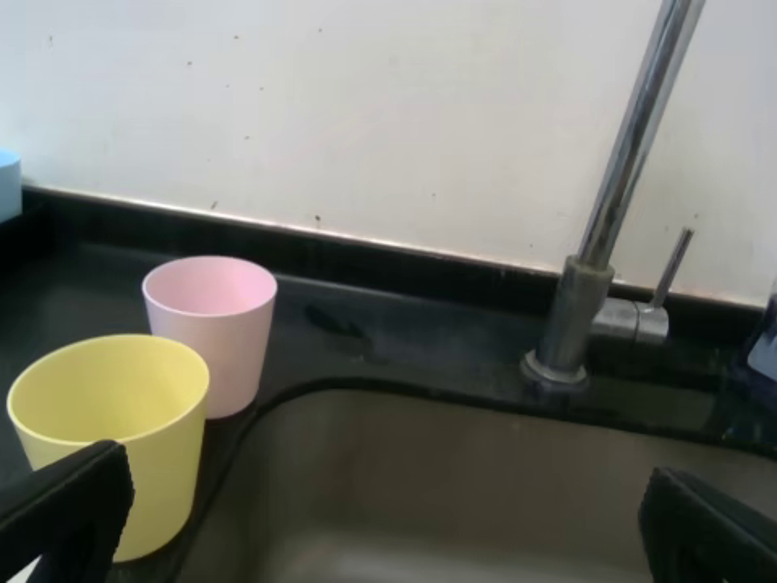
Q1. Name the horizontal side of the gripper, as seen in the picture, where the pink cup is.
A1. left

Q2. If the robot picked up the pink cup, would it need to carry it left or right to reach the faucet?
A2. right

